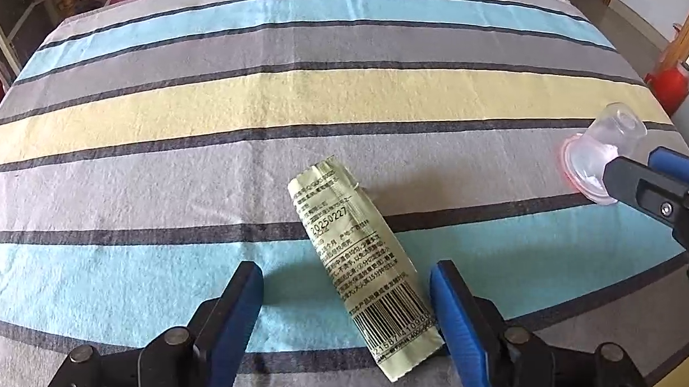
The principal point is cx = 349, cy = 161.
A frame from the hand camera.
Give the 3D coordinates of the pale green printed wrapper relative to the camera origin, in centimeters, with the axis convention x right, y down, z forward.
(0.6, 2.9, 11.4)
